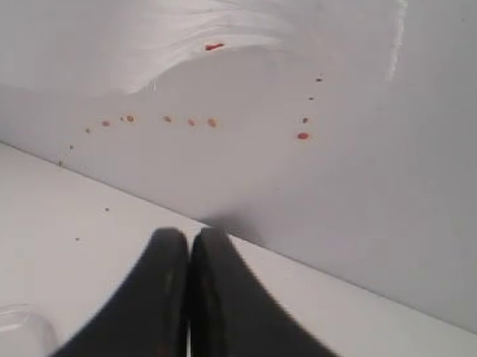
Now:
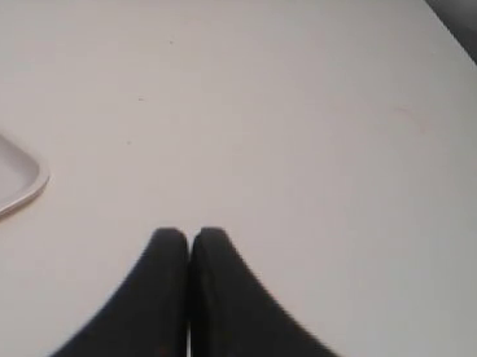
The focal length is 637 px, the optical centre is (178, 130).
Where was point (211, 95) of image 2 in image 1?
out of view
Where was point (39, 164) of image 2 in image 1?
out of view
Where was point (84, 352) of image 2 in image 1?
on the gripper
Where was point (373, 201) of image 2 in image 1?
out of view
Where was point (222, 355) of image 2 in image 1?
on the gripper
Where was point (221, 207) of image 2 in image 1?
out of view
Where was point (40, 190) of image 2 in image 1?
out of view
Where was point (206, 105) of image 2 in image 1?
out of view
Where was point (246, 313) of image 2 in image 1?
on the gripper
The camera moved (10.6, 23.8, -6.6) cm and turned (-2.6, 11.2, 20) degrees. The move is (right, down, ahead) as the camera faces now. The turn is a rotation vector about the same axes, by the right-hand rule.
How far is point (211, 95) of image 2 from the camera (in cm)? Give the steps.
Same point in image 1: out of view, so can't triangulate
Estimated depth ≈ 53.5 cm
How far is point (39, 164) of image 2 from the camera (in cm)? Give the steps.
Same point in image 1: out of view, so can't triangulate
Estimated depth ≈ 44.7 cm
